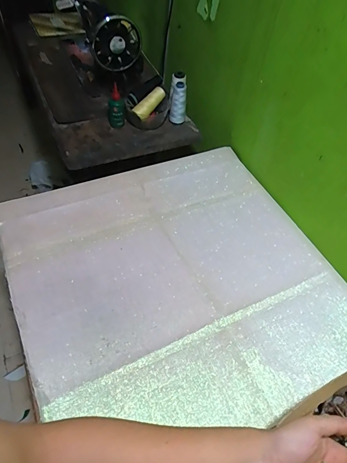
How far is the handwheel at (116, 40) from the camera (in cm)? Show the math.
Edges: (116, 14), (116, 72)
Actual span ~ 15.6 cm
Apparent span = 72 - 14 = 58 px
Focal length ~ 330 px
Depth = focal length * actual span / apparent span = 330 * 15.6 / 58 = 88.8 cm
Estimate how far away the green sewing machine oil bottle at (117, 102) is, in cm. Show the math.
Edges: (115, 82), (116, 128)
Actual span ~ 12.6 cm
Apparent span = sqrt((116 - 115)**2 + (128 - 82)**2) = 46 px
Depth = focal length * actual span / apparent span = 330 * 12.6 / 46 = 90.4 cm
